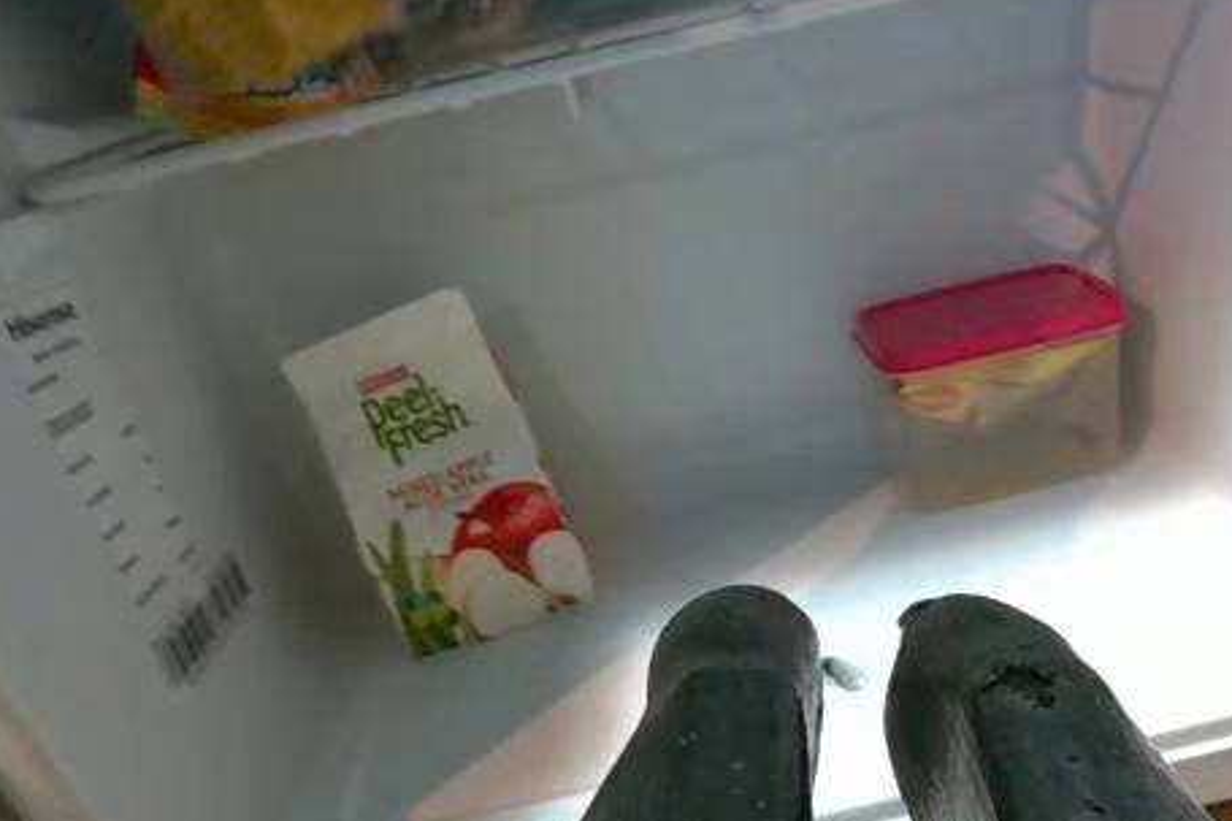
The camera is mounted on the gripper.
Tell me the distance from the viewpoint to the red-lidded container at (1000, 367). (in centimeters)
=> 41.6 cm.
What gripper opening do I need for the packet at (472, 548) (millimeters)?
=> I'd put it at 72 mm.
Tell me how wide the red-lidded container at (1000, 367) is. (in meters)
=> Around 0.092 m across.
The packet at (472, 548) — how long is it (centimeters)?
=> Roughly 12.4 cm at its longest.
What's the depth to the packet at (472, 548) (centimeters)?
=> Depth: 40.8 cm.
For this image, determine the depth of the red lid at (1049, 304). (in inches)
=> Roughly 17.1 in.
